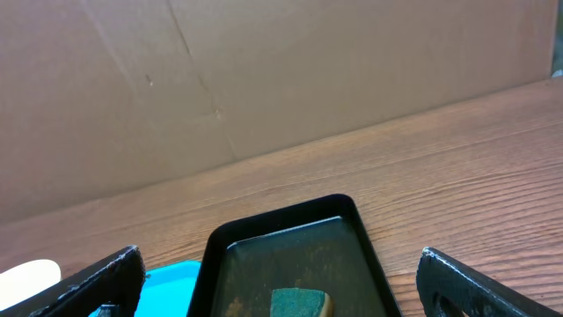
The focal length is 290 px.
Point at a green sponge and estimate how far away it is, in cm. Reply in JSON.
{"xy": [296, 302], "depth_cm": 25.9}
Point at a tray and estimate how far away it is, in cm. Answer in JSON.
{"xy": [300, 246], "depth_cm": 35.3}
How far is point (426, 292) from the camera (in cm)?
8.9
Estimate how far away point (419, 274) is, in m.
0.094
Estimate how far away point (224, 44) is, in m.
0.535
